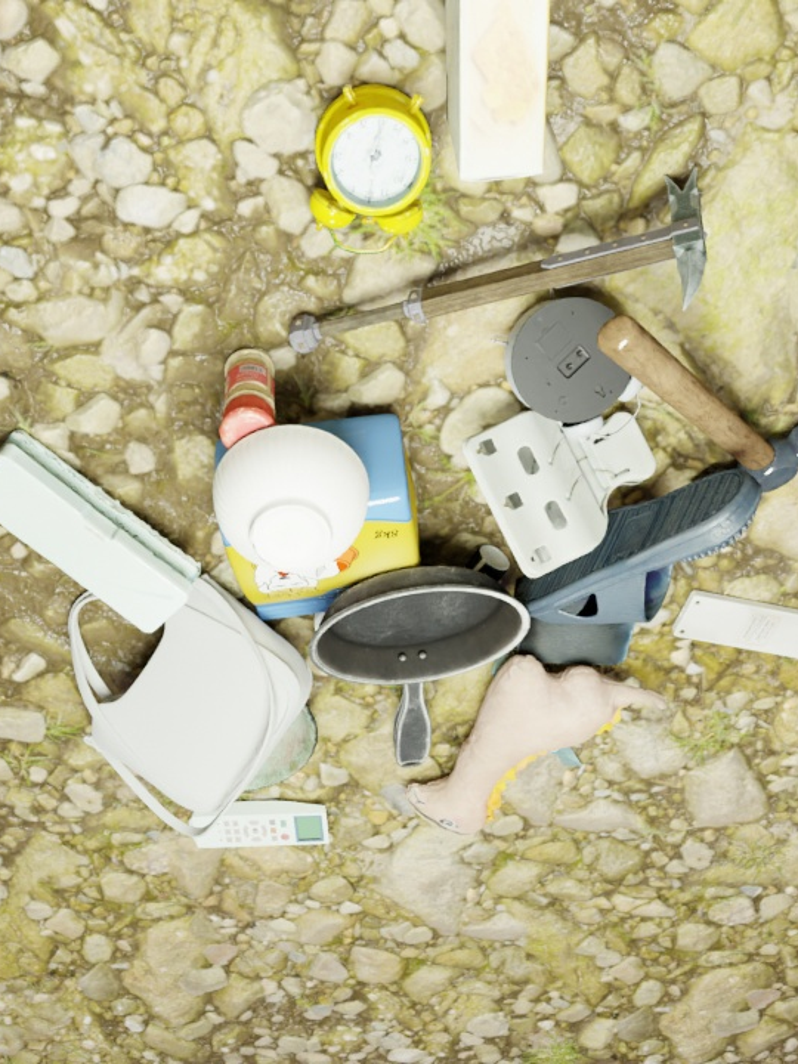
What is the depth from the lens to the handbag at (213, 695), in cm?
120.5
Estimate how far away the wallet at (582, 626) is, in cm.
124.0
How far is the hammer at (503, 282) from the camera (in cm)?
99.0
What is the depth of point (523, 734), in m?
1.274
